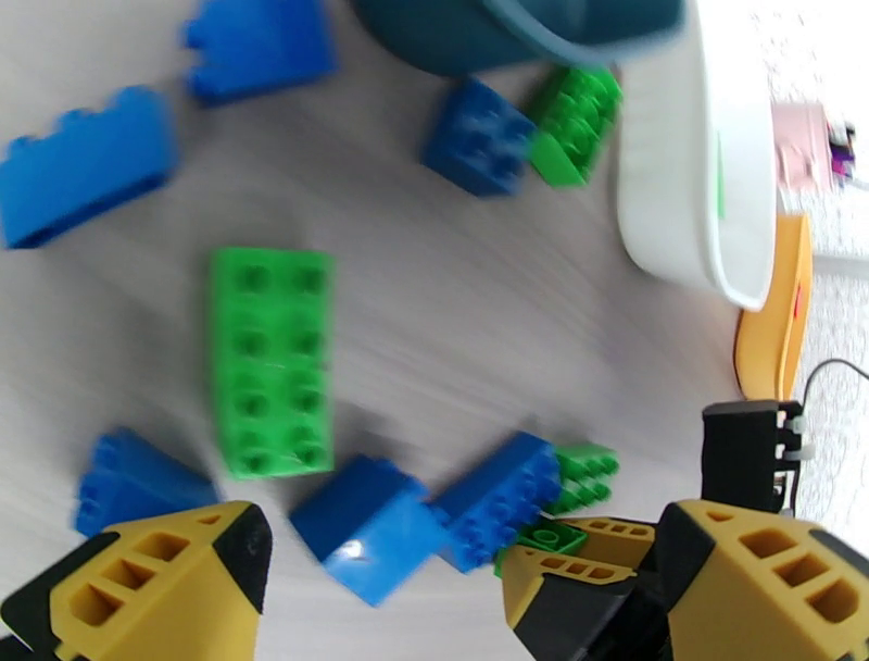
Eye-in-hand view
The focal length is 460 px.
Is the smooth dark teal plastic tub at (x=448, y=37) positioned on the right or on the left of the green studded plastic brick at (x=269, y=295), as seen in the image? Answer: right
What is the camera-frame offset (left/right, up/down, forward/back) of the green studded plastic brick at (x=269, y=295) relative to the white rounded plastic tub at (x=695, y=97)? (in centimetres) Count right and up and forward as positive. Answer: [-16.8, -10.3, -6.6]
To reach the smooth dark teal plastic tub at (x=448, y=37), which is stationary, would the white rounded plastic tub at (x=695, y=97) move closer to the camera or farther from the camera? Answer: closer
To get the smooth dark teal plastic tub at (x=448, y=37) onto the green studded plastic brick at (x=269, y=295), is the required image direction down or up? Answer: down
